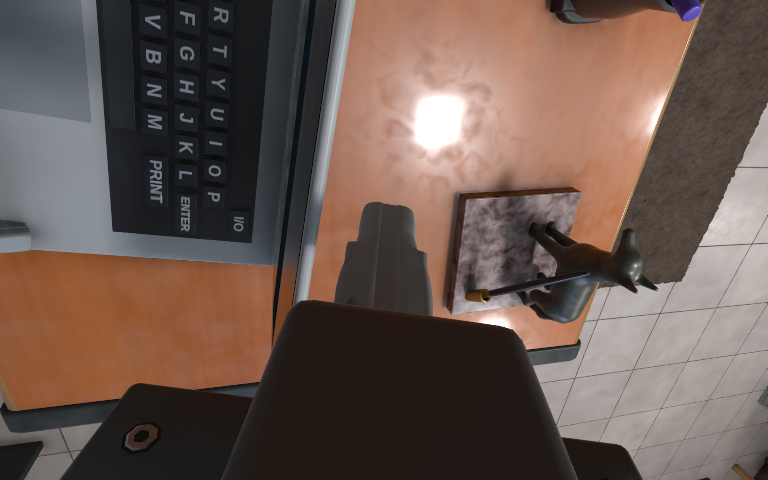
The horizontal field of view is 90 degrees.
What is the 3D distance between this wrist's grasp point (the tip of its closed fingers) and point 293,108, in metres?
0.199

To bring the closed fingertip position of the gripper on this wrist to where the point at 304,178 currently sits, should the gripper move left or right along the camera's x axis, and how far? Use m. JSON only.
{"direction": "left", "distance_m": 0.037}

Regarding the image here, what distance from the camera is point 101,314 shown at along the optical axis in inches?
16.54

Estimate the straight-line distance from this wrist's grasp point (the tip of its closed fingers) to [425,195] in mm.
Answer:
288

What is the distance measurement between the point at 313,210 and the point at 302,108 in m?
0.097

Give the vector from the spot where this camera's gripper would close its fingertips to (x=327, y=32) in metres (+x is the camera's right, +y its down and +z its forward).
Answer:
(-0.022, -0.067, -0.030)

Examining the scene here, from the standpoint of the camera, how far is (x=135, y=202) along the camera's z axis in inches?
14.42

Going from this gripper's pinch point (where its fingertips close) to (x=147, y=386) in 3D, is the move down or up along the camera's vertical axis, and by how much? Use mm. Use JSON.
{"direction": "down", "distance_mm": 31}

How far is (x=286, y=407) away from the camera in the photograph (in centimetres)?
3.6

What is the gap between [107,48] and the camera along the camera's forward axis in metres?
0.308

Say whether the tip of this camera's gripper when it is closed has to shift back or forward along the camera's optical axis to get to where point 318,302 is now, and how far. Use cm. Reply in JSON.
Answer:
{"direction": "back", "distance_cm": 11.8}

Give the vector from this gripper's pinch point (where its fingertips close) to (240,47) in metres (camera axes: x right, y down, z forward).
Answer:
(-0.125, -0.157, 0.163)

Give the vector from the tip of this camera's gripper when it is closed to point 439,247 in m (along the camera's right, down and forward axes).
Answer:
(0.069, 0.018, 0.318)

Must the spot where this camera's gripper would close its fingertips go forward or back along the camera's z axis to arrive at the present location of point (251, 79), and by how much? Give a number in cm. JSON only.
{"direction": "forward", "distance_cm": 17.5}

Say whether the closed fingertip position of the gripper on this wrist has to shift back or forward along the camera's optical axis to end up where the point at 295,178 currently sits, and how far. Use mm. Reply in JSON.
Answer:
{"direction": "forward", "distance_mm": 55}

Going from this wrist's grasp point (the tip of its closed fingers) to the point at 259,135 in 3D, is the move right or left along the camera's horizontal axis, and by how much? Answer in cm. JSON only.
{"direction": "left", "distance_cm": 12.0}

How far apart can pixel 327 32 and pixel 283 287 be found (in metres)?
0.147

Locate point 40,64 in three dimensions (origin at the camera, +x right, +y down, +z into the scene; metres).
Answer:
(-0.272, -0.139, 0.304)

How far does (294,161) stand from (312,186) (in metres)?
0.106

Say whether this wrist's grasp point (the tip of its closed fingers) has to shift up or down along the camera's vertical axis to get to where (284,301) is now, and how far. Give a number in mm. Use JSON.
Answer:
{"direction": "down", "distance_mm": 43}
